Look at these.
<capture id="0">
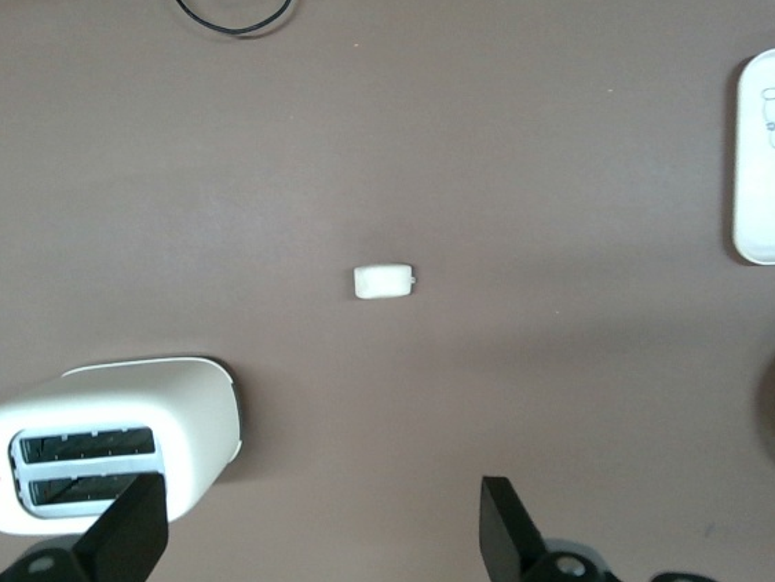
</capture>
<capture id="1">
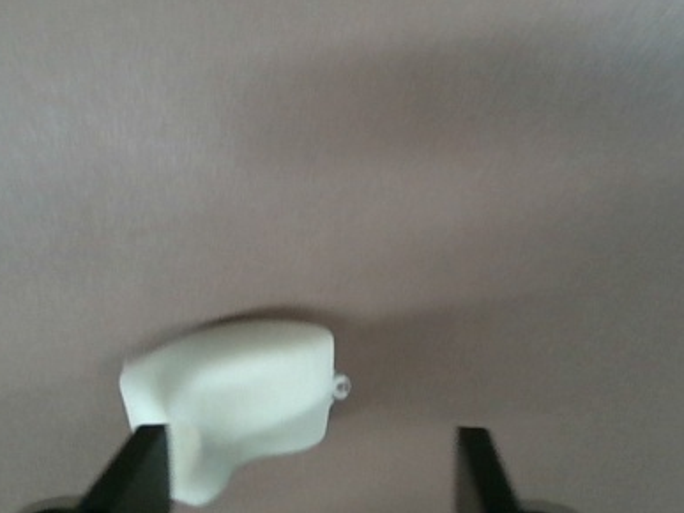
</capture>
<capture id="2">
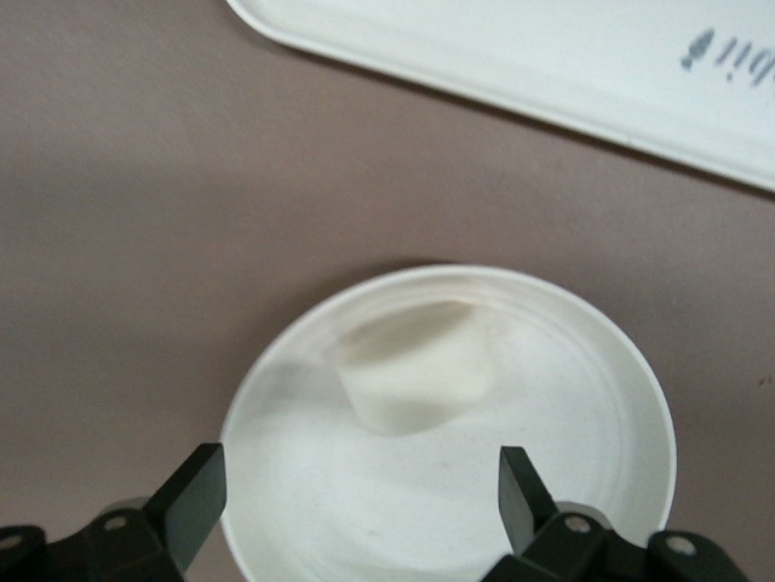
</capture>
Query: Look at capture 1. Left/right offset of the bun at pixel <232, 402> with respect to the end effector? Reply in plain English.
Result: Approximately 22 mm to the left.
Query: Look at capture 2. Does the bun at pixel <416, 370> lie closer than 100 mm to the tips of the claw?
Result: yes
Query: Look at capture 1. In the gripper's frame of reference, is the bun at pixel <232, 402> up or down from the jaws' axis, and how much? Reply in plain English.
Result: Jog 13 mm up.
